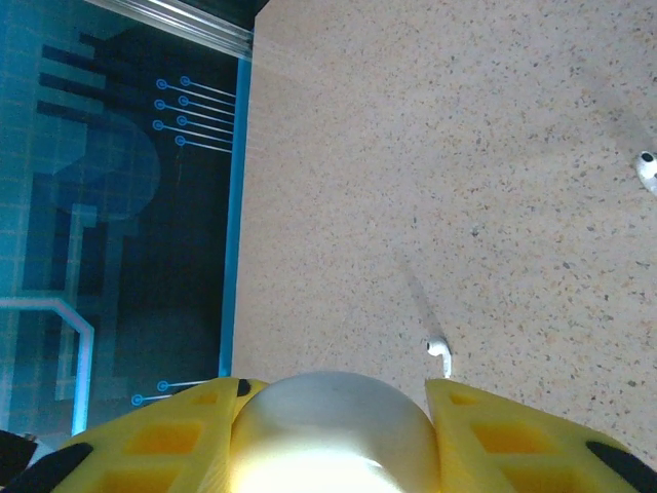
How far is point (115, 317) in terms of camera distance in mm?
649

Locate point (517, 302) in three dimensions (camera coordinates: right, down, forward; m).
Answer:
(0.131, 0.036, 0.278)

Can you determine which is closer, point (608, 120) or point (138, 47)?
point (608, 120)

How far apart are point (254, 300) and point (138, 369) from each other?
241 mm

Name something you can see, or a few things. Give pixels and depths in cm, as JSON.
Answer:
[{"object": "charging case", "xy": [334, 437], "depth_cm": 7.4}]

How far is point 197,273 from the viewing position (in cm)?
72.8

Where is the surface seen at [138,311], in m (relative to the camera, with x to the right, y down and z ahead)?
(-0.321, 0.102, 0.668)

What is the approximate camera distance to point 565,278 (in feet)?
0.833

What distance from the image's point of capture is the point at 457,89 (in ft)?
1.104

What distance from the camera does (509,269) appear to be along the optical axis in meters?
0.285

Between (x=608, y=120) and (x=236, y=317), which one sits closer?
(x=608, y=120)

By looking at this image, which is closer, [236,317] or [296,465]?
[296,465]

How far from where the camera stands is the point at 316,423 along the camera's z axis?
75 mm

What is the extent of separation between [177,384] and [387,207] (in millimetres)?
524

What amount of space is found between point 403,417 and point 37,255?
683 millimetres

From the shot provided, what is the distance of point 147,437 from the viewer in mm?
70

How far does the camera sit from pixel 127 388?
25.76 inches

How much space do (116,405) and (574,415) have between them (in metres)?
0.653
